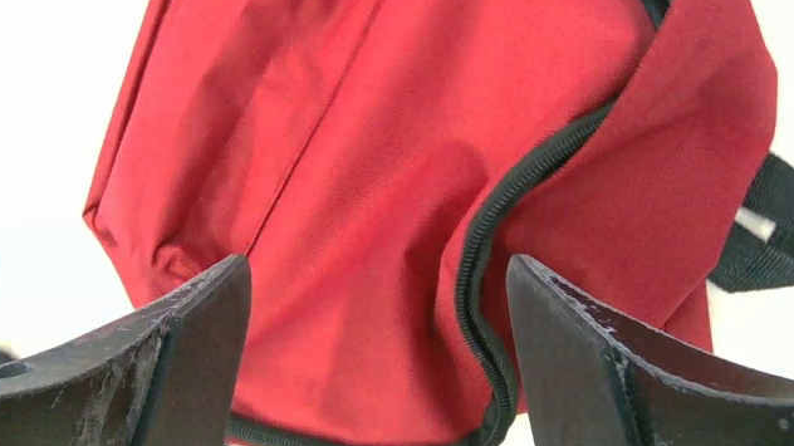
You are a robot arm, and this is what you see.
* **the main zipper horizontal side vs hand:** Right.
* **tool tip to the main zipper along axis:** 3.7 centimeters.
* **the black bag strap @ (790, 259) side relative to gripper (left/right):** Right.
